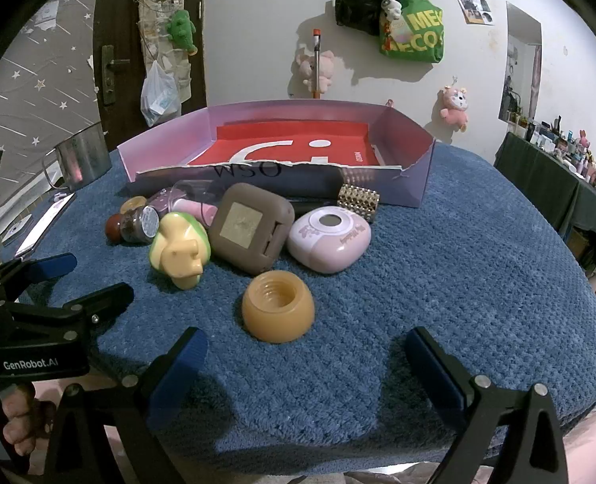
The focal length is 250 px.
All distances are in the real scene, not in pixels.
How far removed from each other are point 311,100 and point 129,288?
361 millimetres

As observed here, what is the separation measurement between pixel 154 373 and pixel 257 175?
0.556ft

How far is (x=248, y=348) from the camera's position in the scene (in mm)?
107

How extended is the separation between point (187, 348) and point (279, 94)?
4.668ft

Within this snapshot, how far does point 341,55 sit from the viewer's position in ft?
3.251

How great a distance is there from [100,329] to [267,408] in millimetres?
118

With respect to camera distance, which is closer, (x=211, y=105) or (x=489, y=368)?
(x=489, y=368)

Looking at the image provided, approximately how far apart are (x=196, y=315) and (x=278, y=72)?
1.396m

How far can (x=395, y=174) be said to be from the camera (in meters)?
0.180

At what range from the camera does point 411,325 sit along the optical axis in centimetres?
11.3

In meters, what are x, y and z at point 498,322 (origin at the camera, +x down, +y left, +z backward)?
(0.047, -0.123, -0.106)

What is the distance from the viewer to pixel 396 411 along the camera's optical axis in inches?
3.11

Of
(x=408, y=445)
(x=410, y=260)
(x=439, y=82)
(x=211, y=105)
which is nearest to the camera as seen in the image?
(x=408, y=445)

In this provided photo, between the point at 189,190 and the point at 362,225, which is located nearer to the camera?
the point at 362,225

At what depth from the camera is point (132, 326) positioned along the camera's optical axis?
0.114m

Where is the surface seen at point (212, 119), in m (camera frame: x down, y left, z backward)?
(-0.224, 0.154, -0.381)

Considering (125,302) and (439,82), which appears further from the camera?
(439,82)

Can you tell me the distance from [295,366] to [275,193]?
15.6cm

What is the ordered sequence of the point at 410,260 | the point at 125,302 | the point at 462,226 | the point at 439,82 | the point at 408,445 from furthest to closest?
the point at 439,82 > the point at 462,226 > the point at 410,260 > the point at 125,302 > the point at 408,445

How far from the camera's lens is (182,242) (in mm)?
120

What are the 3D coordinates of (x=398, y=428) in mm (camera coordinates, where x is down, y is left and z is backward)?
(77, -42, -73)

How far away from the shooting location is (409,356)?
9.6 cm

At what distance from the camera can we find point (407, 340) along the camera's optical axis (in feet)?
0.331
